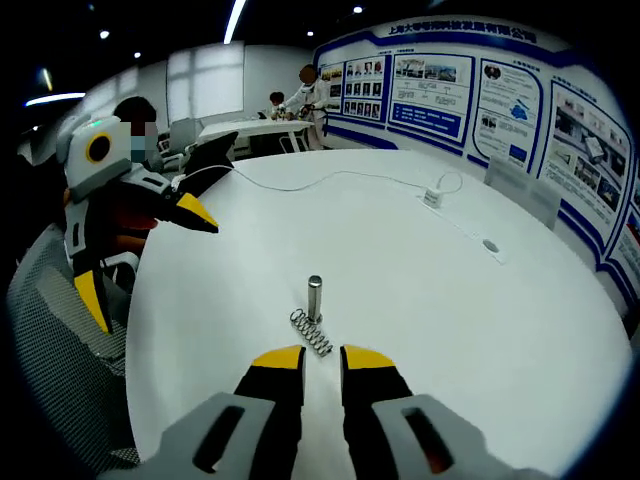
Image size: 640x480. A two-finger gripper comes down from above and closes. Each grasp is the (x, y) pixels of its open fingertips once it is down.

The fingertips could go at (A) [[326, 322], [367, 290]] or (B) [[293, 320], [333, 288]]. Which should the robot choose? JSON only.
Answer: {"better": "B", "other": "slips"}

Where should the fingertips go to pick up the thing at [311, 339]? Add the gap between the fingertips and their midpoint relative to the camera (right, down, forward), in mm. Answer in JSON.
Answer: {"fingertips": [[287, 299], [341, 311]], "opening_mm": 49, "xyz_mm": [-9, 52, 181]}

